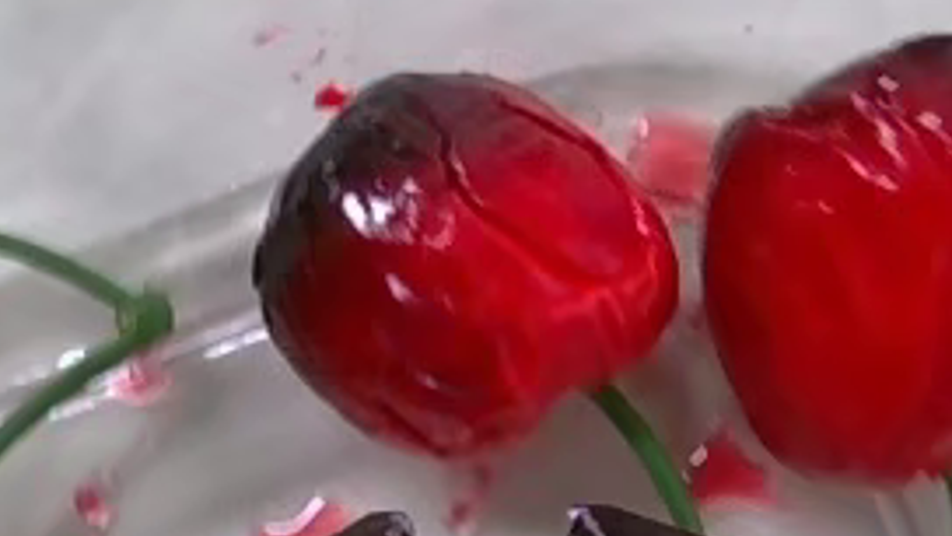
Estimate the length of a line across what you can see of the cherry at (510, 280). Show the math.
True span: about 3.2 cm
Endpoints: (272, 216), (670, 323)
Span in the image = sqrt((670 - 272)^2 + (323 - 216)^2) = 412 px
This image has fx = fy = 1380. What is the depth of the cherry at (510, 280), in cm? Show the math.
Distance from the camera = focal length * true span / span in the image = 1380 * 3.2 / 412 = 10.7 cm
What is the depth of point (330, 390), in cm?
10.9
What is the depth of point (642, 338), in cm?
10.5
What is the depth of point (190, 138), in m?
0.126
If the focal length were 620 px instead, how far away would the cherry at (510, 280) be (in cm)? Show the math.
Distance from the camera = focal length * true span / span in the image = 620 * 3.2 / 412 = 4.8 cm
